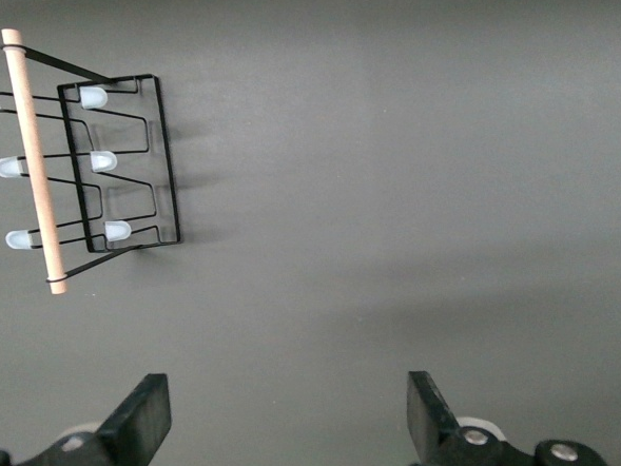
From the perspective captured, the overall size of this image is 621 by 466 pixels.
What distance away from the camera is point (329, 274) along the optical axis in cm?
57.8

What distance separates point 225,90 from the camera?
0.54 metres

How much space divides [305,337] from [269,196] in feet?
0.69

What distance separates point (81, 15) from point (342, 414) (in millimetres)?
659

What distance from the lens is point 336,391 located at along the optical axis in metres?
0.60

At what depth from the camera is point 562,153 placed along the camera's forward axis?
0.54m

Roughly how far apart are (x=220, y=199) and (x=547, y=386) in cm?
55.0

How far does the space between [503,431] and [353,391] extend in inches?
9.37

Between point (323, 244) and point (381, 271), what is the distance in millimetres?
91

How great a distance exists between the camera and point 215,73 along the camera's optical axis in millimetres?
541

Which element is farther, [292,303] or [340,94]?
[292,303]

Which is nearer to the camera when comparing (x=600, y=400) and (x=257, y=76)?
(x=257, y=76)

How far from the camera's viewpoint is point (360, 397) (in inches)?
23.84

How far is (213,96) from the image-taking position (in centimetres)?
54.6

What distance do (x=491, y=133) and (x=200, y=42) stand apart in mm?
400

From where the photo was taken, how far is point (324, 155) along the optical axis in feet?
1.81

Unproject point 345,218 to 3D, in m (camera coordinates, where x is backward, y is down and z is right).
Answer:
(-0.565, -0.019, 0.048)

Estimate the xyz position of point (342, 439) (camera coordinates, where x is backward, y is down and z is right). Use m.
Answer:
(-0.617, 0.317, 0.049)

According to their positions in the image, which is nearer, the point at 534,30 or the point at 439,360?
the point at 534,30

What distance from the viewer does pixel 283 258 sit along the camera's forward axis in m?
0.58

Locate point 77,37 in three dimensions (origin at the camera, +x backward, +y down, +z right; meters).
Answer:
(-0.540, -0.255, -0.304)
